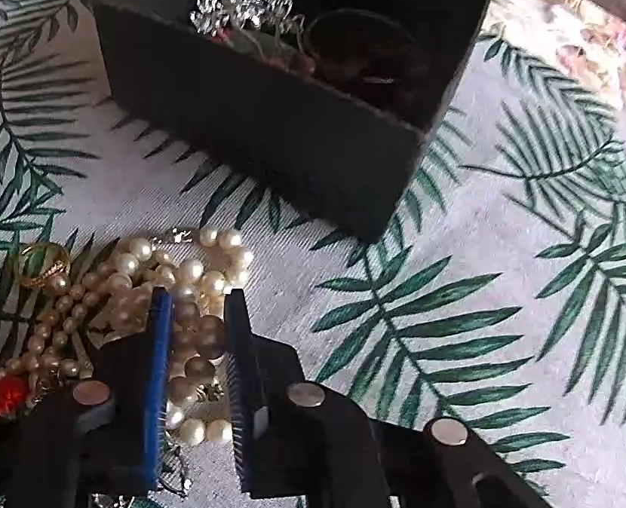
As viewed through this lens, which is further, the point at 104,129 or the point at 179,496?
the point at 104,129

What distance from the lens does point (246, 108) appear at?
143 millimetres

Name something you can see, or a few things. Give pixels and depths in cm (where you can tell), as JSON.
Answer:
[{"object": "box", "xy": [275, 127], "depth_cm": 14.3}, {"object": "gold ring", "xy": [42, 264]}]

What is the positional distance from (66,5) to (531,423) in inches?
12.39

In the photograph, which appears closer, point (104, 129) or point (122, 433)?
point (122, 433)

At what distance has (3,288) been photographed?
0.445 feet

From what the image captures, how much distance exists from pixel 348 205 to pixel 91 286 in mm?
89

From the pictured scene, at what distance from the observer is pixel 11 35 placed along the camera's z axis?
202mm

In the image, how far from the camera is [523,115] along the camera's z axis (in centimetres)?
22.0

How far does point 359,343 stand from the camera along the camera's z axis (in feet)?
0.49

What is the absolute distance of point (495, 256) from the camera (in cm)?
17.3

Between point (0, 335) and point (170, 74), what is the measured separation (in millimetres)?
109

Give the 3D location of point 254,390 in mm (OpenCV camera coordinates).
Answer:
(-10, 27, 87)

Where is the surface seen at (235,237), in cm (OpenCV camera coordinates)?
(-2.6, -0.6, 15.4)

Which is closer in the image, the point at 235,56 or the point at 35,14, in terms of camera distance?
the point at 235,56

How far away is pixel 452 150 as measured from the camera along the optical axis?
0.20 metres

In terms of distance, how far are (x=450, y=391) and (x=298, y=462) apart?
0.274 feet

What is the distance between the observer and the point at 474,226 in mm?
179
